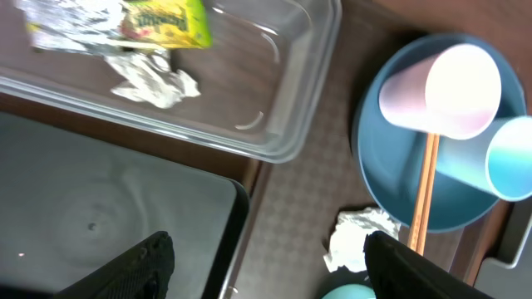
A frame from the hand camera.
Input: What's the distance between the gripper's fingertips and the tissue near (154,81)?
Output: 188mm
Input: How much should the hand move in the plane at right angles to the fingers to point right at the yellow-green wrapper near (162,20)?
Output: left: 86mm, up: 71mm
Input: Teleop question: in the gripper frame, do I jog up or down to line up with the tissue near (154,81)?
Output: up
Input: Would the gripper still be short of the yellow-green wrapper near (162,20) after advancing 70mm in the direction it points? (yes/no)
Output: yes
